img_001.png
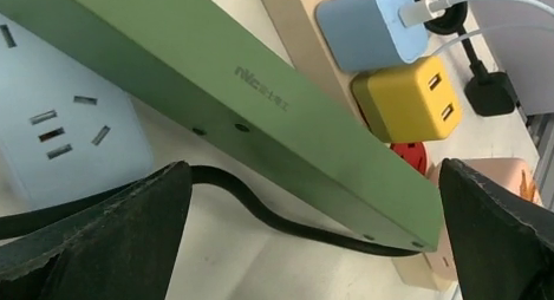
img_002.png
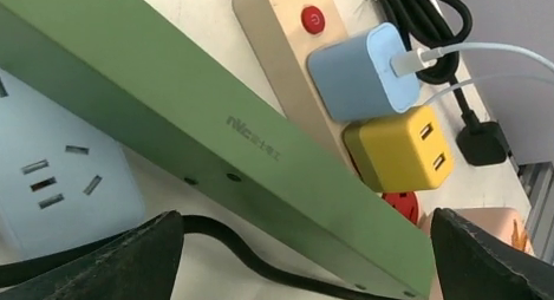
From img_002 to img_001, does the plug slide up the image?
yes
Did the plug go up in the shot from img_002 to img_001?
yes
